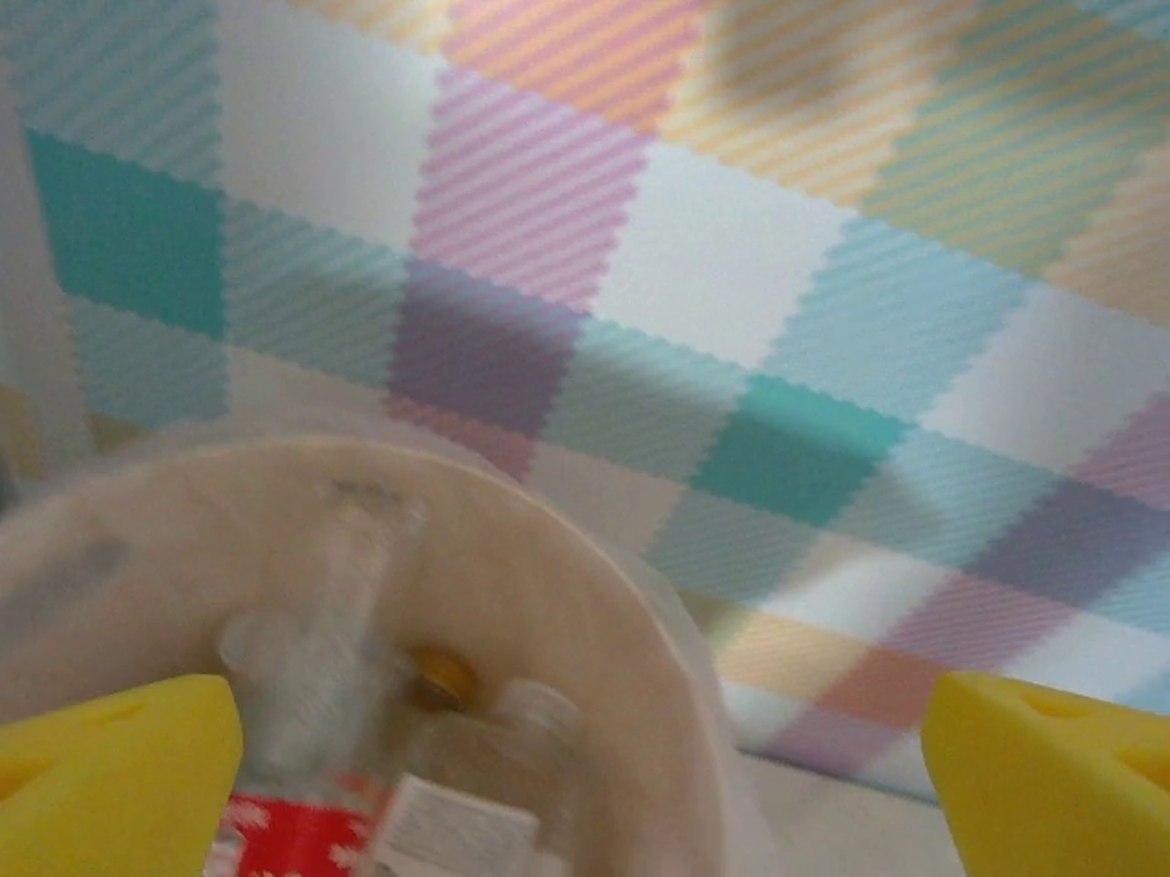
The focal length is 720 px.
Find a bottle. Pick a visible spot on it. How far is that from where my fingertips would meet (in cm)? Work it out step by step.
Where the fingertips would meet: at (580, 712), depth ≈ 9.3 cm
Bottle: at (485, 795), depth ≈ 28.4 cm
Ahead = object depth - fingertip depth = 28.4 - 9.3 = 19.1 cm
Right of the fingertips ≈ -3.6 cm
Down from the fingertips ≈ 10.6 cm
Distance = √(ahead² + right² + down²) = √(19.1² + (-3.6)² + 10.6²) = 22.1 cm
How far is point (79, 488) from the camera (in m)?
0.244
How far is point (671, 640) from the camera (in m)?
0.271
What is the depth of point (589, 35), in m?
0.262
